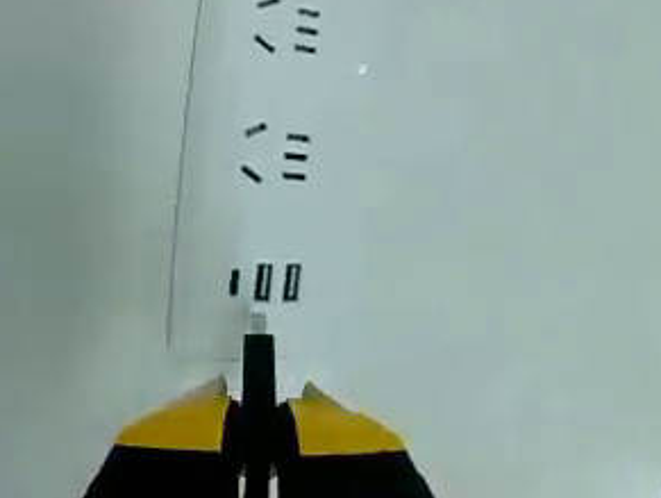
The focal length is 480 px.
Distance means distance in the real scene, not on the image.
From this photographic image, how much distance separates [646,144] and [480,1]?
16.4cm

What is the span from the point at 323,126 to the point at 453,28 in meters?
0.070

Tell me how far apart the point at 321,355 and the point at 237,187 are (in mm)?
70

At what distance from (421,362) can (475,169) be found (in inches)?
3.23

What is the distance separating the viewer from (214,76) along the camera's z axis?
13.6 cm

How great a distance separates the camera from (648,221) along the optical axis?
0.268 m

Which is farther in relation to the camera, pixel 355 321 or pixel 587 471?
pixel 587 471

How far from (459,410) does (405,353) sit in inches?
2.10

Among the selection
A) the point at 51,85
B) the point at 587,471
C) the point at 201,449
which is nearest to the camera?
the point at 201,449

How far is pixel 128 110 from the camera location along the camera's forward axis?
12.8 centimetres

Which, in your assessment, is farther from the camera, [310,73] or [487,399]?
[487,399]

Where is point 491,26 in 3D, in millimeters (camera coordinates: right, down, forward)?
(71, -90, 179)

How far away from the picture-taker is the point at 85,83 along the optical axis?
0.394 ft

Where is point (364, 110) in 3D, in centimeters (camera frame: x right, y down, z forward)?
(1.2, -4.7, 16.0)

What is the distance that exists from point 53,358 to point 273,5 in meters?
0.135

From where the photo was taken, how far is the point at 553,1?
0.194 metres

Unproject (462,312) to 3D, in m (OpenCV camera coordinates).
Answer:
(0.057, 0.028, 0.201)

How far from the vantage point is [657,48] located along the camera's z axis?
248 mm

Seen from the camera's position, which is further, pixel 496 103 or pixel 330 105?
pixel 496 103

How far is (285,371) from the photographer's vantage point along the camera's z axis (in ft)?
0.555

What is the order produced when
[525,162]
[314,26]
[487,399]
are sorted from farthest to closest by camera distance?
1. [487,399]
2. [525,162]
3. [314,26]

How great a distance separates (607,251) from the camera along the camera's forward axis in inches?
9.74

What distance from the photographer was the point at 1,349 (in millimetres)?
126
